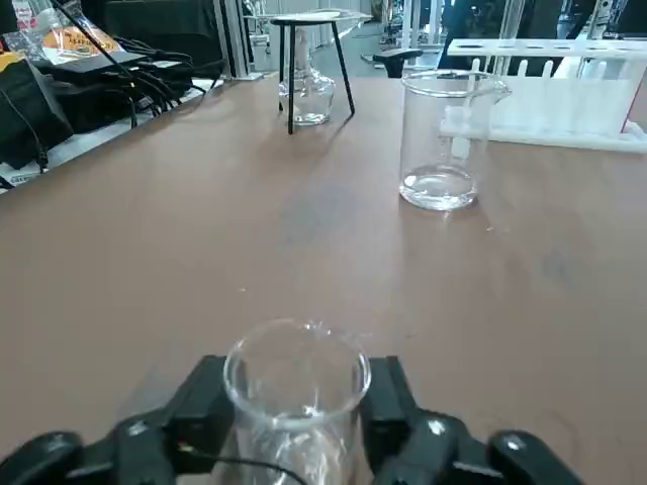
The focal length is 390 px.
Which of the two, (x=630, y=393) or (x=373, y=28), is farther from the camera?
(x=373, y=28)

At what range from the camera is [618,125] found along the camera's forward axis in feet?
1.417

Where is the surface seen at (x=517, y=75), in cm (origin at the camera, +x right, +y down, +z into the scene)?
(21.8, -19.6, 44.3)

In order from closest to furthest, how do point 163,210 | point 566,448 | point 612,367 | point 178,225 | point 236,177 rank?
point 566,448 → point 612,367 → point 178,225 → point 163,210 → point 236,177

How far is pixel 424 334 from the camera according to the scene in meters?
0.222

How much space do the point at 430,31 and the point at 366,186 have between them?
18.663 feet

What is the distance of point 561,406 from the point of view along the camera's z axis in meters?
0.182

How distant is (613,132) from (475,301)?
344mm

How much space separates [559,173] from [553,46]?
135mm

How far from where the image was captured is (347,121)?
1.769ft

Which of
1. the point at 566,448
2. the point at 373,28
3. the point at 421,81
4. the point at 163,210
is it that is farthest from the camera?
the point at 373,28

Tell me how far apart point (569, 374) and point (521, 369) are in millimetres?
23

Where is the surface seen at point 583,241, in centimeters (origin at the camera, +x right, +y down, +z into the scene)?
(19.1, -0.3, 28.9)

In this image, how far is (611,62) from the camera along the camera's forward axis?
1.272 ft

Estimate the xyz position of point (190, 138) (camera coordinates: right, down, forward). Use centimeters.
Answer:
(-17.8, -14.1, 51.1)

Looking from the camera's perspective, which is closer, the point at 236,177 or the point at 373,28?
the point at 236,177

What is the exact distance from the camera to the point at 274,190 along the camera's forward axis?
377 millimetres

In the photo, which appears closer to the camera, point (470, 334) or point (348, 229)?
point (470, 334)

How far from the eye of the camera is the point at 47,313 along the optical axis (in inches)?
9.79

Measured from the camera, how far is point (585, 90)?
41.9 centimetres

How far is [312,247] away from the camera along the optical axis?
0.974ft

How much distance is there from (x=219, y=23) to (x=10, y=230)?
0.578 m

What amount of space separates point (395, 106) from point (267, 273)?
41.6 cm
